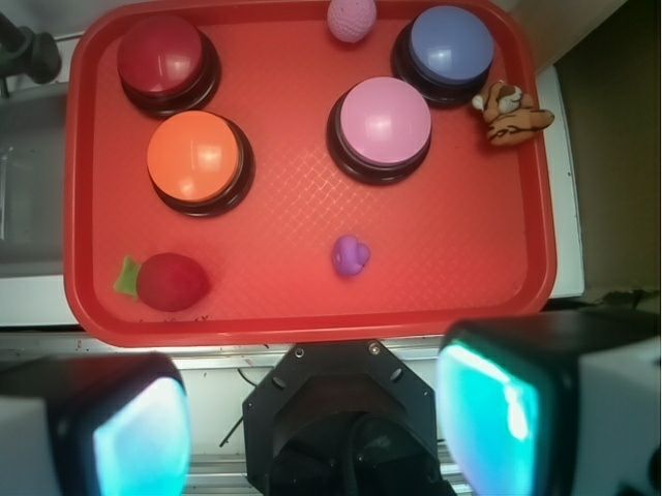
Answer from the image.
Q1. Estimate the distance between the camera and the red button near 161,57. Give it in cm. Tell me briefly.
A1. Roughly 25.8 cm.

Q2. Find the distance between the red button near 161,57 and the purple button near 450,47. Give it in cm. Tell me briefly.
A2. Approximately 22.6 cm.

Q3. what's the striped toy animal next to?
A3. It's next to the blue button, near the tray's right edge.

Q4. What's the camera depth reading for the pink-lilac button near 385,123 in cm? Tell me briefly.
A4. Around 25.5 cm.

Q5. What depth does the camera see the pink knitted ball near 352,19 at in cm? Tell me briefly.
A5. I'd estimate 26.6 cm.

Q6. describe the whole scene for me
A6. A red tray holds four round push buttons with dark bases, coloured red, orange, pink and blue. Also on it are a striped toy animal, a red plush with a green top, a small purple toy and a pink textured ball. Blurry gripper parts with a blue-green glow show at the bottom of the frame.

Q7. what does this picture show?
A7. A wrist-camera view looking down at a red tray with colourful push buttons and a few small toys on it.

